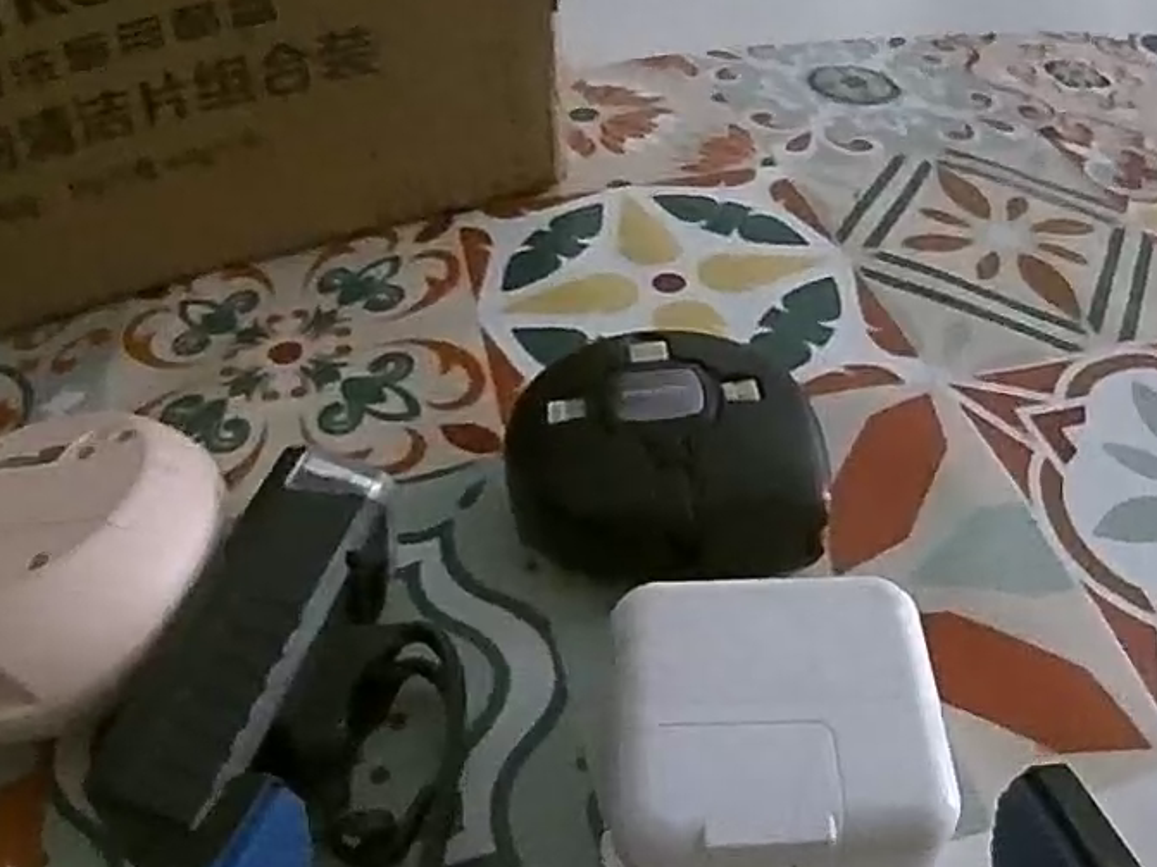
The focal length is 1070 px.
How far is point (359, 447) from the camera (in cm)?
21.2
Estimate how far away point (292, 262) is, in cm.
26.3
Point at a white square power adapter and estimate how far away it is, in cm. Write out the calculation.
Location: (780, 779)
Edges: (607, 760), (947, 747)
Apparent size = sqrt((947 - 607)**2 + (760 - 747)**2) = 340 px
Actual size ~ 4.3 cm
Depth = focal length * actual size / apparent size = 1070 * 4.3 / 340 = 13.5 cm
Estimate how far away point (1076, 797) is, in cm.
10.1
